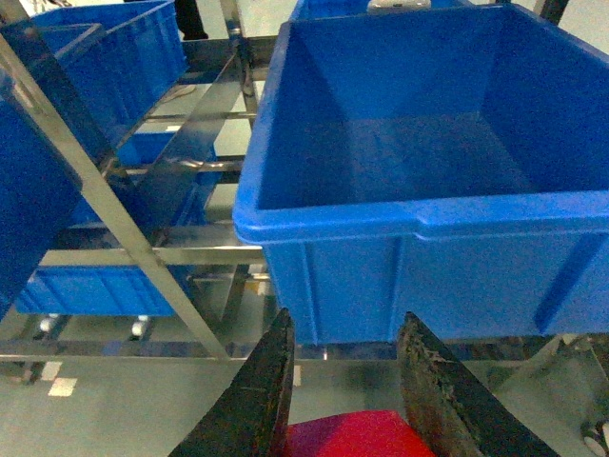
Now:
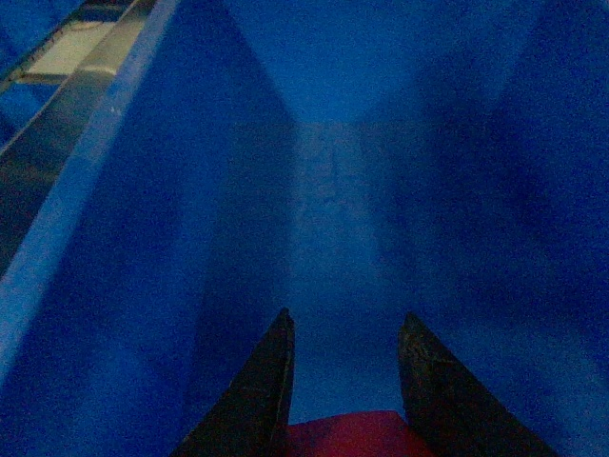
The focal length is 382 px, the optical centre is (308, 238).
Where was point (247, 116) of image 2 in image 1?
[316, 117]
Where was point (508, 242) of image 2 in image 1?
[496, 169]
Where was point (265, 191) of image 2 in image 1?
[333, 155]
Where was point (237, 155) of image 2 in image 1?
[312, 139]
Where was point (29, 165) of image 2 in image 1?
[185, 149]
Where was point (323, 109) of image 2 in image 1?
[365, 109]
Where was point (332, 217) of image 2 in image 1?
[378, 165]
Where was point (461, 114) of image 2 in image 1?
[460, 106]
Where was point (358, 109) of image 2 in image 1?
[389, 108]
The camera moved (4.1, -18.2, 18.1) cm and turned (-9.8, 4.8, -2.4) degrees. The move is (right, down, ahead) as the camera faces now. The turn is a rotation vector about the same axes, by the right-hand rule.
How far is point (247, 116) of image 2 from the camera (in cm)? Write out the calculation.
Same point in image 1: (316, 117)
Lens distortion: small
Corrected for the turn = (316, 117) rotated by (9.8, -4.8, 2.4) degrees = (290, 40)
Shift in y = 40 - 116 = -76 px
Pixels from centre = 40 - 238 = -198 px
Depth = (focal length * move down - pixels from centre * move ahead) / shift = (382 * (-18.2) - (-198) * 18.1) / (-76) = (-6952.4 - (-3583.8)) / (-76) = -3368.6 / (-76) = 44.3 cm
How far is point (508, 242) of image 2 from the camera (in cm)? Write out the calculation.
Same point in image 1: (496, 169)
Lens distortion: small
Corrected for the turn = (496, 169) rotated by (9.8, -4.8, 2.4) degrees = (469, 110)
Shift in y = 110 - 242 = -132 px
Pixels from centre = 110 - 238 = -128 px
Depth = (focal length * move down - pixels from centre * move ahead) / shift = (382 * (-18.2) - (-128) * 18.1) / (-132) = (-6952.4 - (-2316.8)) / (-132) = -4635.6 / (-132) = 35.1 cm
